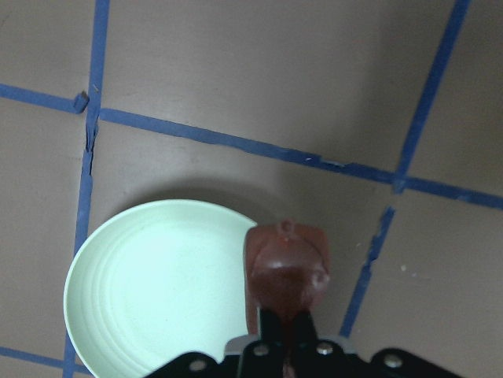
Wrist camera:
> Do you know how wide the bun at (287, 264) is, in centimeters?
It measures about 3.3 centimeters.
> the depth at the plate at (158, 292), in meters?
About 0.312 meters from the camera.
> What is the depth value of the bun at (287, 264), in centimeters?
Its depth is about 13.9 centimeters.
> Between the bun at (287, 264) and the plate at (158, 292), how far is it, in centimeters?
Somewhere around 20.6 centimeters.
